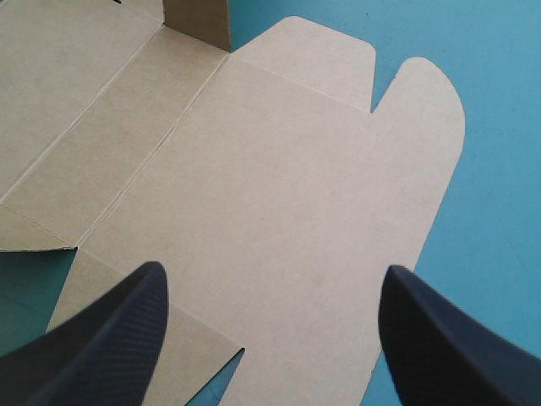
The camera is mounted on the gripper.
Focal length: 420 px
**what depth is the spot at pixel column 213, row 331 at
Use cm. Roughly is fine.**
Roughly 36 cm.

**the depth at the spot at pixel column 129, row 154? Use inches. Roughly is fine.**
It's roughly 17 in from the lens.

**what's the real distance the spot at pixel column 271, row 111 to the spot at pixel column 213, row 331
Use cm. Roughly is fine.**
Best guess: 24 cm.

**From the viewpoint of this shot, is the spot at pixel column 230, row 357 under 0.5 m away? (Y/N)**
Y

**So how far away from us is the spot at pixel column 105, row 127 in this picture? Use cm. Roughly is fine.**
Close to 45 cm.

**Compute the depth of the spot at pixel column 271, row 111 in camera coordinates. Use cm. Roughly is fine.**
Close to 46 cm.

